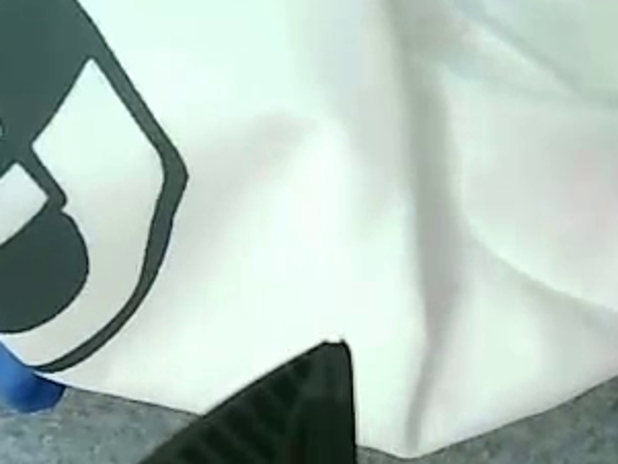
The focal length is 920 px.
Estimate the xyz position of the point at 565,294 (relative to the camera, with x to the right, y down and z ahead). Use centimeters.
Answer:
(5.7, 1.4, 20.2)

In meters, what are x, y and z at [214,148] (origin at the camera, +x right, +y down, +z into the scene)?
(-0.016, -0.014, 0.162)

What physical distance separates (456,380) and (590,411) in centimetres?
5.2

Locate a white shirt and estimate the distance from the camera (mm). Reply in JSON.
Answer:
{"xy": [274, 91], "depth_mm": 160}

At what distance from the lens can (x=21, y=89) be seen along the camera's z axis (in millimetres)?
154

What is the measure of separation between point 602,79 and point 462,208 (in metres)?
0.043

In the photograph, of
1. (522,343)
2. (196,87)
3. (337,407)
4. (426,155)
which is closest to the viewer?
(337,407)

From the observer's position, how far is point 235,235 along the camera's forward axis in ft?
0.572

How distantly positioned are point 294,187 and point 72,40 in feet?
0.145

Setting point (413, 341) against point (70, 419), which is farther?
point (70, 419)

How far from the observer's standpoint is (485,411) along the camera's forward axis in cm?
20.5

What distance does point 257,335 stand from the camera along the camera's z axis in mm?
188

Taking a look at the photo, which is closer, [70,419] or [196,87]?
[196,87]

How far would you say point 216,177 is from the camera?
165 millimetres

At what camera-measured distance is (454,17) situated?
19.0 centimetres

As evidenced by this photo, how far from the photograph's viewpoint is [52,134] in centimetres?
15.7

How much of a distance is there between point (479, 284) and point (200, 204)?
0.212 feet

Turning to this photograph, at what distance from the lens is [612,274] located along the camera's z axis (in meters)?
0.203
